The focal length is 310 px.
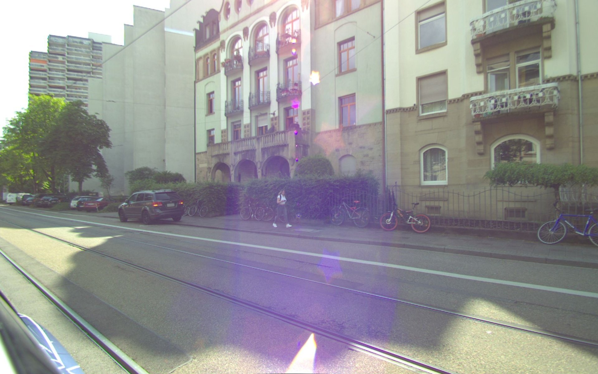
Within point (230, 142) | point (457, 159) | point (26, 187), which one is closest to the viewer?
point (457, 159)

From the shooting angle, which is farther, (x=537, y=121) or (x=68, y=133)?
(x=68, y=133)

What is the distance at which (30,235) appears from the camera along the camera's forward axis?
12.0 meters

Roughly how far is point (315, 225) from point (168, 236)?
576cm

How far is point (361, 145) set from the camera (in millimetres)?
18609

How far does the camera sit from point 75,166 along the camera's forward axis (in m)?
34.1

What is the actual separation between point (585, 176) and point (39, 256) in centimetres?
1491

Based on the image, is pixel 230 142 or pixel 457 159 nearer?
pixel 457 159

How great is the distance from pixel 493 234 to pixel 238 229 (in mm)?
9045

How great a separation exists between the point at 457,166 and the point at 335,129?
7.55m

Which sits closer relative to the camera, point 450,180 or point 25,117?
point 450,180

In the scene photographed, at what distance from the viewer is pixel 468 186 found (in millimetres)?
14572

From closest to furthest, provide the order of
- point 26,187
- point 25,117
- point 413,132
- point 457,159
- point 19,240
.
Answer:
point 19,240
point 457,159
point 413,132
point 25,117
point 26,187

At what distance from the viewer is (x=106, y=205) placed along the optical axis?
28309mm

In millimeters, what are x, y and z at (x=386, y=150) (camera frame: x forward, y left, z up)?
(17356, -5158, 1912)

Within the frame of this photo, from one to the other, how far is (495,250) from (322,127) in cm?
1445

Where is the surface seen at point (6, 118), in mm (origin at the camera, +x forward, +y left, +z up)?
(43264, 40140, 9059)

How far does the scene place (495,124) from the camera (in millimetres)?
13924

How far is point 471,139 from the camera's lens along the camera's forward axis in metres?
14.5

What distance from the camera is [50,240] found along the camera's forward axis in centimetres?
1057

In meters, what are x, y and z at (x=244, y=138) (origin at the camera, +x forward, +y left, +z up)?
(25.03, 4.01, 3.71)

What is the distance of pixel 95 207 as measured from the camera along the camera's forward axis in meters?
26.3

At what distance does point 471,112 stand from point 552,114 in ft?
10.3
